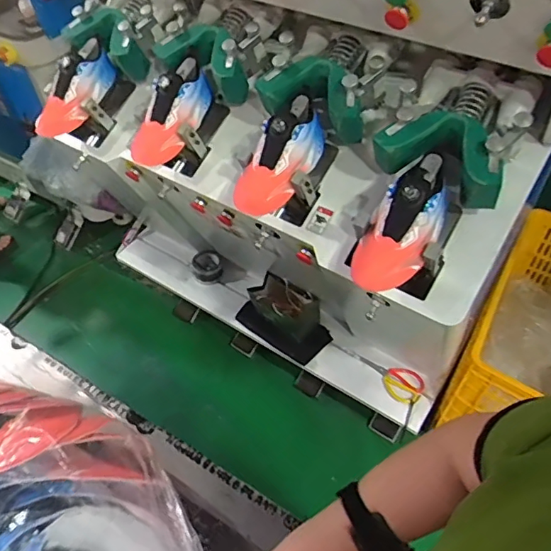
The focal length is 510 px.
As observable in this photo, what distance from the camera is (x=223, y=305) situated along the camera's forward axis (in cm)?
170.1

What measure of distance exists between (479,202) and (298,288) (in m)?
0.697

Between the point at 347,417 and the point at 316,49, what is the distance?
3.591ft

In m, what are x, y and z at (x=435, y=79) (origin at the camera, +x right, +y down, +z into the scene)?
(0.316, -0.390, 1.006)

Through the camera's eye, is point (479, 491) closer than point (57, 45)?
Yes

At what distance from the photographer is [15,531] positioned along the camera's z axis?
0.583 metres

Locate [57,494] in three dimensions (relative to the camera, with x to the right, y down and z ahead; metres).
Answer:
(-0.261, 0.263, 0.611)

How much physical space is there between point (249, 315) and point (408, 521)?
121.1 centimetres

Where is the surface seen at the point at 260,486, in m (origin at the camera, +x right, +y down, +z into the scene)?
(-0.046, 0.653, 1.579)

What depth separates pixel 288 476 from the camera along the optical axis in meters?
1.554

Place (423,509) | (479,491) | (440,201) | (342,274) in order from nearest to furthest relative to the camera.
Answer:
(479,491) < (423,509) < (440,201) < (342,274)

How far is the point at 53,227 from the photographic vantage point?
2275mm

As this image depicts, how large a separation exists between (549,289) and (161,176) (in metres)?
1.434

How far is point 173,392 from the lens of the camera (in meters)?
1.663

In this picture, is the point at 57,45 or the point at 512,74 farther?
the point at 57,45

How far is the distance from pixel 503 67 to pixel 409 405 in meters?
0.952

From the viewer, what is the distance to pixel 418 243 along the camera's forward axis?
0.864m

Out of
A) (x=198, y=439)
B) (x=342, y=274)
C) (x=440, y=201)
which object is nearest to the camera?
(x=440, y=201)

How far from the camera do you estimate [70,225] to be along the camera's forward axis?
7.114ft

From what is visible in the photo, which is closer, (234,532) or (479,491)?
(479,491)

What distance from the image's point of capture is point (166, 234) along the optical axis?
1952mm

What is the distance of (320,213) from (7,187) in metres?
1.923

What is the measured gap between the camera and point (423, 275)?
98.1cm
